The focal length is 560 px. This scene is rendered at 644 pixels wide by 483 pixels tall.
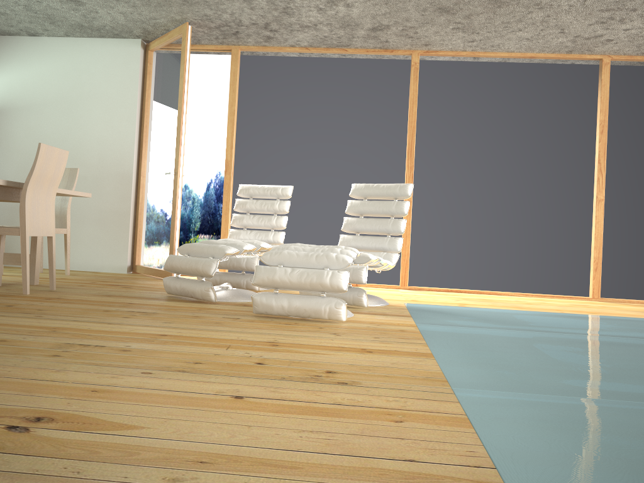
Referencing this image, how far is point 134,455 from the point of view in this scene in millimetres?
1194

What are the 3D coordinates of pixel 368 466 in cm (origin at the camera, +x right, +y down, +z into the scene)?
(10, 52, 120)

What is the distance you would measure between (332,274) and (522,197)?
317 centimetres

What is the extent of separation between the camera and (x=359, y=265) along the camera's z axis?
394 centimetres

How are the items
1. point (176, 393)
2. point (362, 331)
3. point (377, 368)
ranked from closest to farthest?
point (176, 393) → point (377, 368) → point (362, 331)

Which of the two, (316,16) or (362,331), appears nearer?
(362,331)

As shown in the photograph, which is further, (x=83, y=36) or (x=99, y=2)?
(x=83, y=36)

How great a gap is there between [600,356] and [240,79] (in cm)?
446

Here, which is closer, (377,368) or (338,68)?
(377,368)

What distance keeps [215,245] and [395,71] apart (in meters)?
2.93

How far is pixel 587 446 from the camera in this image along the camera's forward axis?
140cm

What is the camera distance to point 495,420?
1.57 meters

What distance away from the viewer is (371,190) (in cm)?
470

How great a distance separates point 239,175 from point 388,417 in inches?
179

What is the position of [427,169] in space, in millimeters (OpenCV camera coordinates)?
(1075, -564, 5688)

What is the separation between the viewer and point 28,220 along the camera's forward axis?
375 cm

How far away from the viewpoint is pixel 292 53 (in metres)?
5.84

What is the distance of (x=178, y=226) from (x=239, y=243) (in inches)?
57.8

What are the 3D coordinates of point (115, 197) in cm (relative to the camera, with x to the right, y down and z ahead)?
(-215, -28, 580)

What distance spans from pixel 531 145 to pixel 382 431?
481 centimetres

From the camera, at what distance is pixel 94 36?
581cm

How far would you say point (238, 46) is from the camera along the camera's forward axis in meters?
5.86

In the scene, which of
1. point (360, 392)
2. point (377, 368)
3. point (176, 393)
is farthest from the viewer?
point (377, 368)
